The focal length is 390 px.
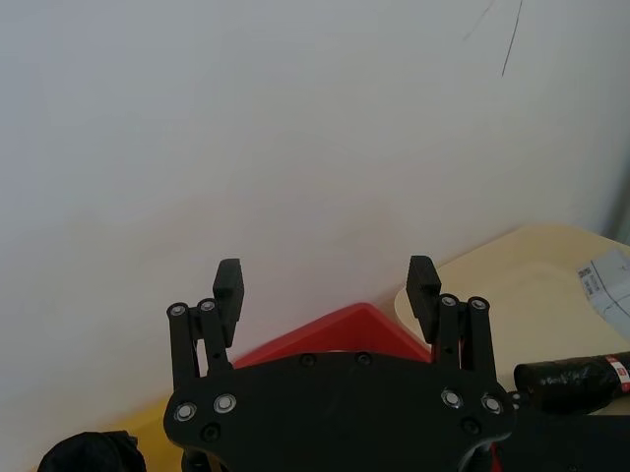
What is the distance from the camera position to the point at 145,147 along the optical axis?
0.910 feet

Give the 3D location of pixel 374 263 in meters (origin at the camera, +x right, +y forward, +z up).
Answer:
(0.071, 0.475, -0.040)

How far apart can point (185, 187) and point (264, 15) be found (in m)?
0.140

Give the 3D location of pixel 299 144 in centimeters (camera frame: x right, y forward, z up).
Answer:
(-1.5, 34.0, 7.5)

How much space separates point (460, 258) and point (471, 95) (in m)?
0.220

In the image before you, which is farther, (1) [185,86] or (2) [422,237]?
(2) [422,237]

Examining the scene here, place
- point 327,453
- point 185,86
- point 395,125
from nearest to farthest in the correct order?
point 327,453 → point 185,86 → point 395,125

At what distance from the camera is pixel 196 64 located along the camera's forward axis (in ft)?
0.877

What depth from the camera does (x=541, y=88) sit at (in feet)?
1.578

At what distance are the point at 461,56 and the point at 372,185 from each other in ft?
0.509

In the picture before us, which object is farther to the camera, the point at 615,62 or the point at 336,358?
the point at 615,62

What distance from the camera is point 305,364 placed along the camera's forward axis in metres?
0.112

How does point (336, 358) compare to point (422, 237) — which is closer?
point (336, 358)

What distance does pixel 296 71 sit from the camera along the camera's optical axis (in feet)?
1.004

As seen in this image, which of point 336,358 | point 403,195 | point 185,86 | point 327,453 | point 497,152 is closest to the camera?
point 327,453

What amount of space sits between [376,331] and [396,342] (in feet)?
0.103

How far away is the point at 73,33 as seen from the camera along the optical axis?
0.226 metres

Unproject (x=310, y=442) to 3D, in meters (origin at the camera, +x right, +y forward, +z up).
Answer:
(-0.001, 0.092, -0.051)

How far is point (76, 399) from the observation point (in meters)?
0.327

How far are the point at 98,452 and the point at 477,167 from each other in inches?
18.51

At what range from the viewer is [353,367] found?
0.363 feet

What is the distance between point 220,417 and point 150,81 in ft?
0.769

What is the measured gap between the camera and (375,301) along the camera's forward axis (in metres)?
0.506
